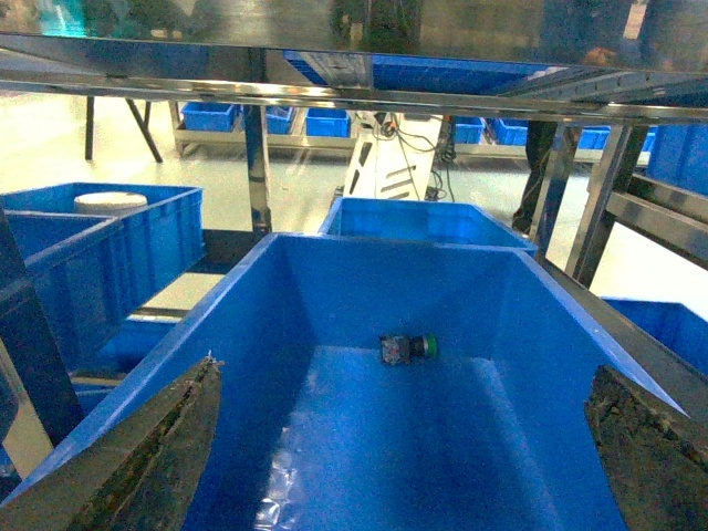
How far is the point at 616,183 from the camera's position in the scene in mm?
917

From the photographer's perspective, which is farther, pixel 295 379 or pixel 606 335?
pixel 295 379

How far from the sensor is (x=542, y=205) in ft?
3.25

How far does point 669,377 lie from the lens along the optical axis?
0.57 meters

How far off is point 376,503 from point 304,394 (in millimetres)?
177

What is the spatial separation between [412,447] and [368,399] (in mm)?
91

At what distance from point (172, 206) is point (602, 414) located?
0.91 metres

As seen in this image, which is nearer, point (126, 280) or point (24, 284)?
point (24, 284)

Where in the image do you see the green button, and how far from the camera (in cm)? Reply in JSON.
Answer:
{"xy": [409, 349], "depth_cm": 62.0}

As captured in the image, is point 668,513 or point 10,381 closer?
point 668,513

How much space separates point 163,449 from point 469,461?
1.466 ft

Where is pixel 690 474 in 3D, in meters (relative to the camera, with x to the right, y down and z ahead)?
(0.053, 0.032, 0.070)

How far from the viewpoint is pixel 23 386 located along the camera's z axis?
304 mm

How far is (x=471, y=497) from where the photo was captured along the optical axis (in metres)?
0.42

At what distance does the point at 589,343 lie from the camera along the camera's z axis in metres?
0.37

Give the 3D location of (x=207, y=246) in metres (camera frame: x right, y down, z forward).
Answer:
(-0.376, -0.068, 1.070)

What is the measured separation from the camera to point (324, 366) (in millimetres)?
607

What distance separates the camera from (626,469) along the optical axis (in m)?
0.09
